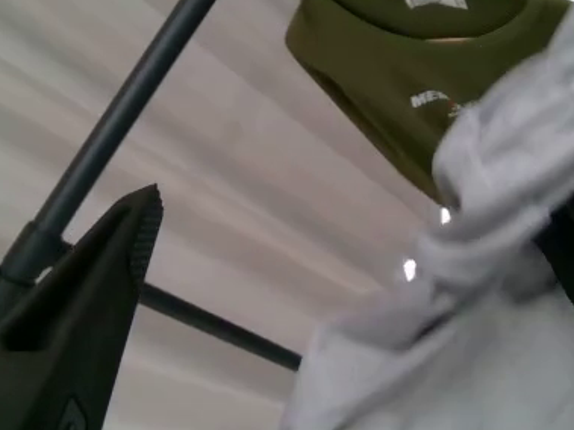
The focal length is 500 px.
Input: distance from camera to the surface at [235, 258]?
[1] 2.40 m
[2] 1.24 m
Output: 2
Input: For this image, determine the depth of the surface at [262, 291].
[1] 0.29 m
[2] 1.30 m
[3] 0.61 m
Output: 2
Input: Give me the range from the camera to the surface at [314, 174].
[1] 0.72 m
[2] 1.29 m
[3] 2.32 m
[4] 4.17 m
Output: 2
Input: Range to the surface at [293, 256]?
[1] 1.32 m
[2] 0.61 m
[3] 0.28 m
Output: 1
